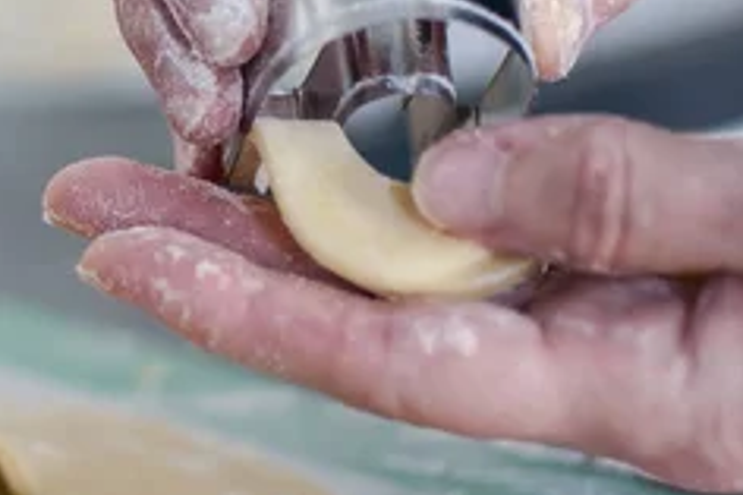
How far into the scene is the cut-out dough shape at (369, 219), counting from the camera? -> 514 mm.
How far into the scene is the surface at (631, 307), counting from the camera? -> 493 mm.
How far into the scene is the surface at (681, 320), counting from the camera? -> 489 mm.
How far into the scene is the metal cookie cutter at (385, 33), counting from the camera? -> 530 mm.
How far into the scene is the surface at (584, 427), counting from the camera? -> 487 mm.
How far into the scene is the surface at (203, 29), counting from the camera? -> 520 mm.
